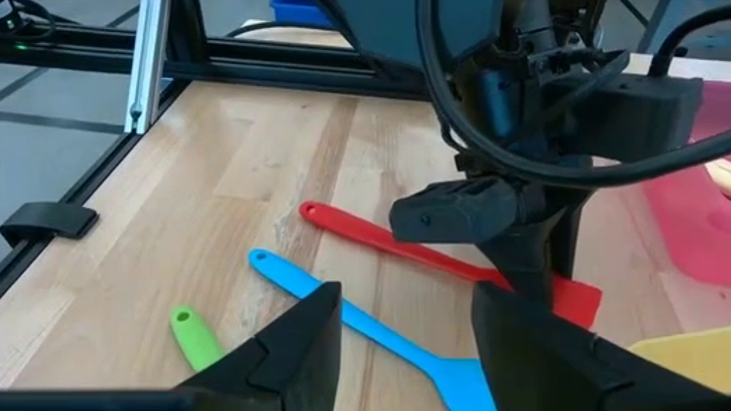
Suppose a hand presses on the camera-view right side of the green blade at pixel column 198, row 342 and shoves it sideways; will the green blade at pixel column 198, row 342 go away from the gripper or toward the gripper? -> away from the gripper
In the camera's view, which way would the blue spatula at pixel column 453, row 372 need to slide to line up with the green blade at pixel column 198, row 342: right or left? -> left
